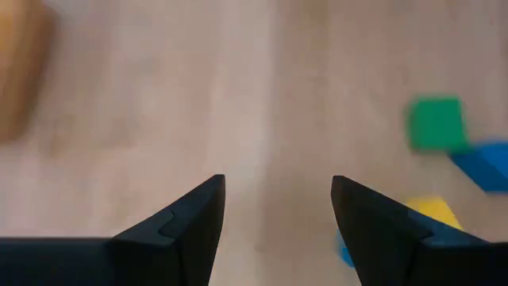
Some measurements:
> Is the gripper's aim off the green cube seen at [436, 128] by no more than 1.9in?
no
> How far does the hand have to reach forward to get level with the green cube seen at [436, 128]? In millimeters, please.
~69mm
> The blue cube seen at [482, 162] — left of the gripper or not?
no
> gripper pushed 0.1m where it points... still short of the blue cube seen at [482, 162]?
no
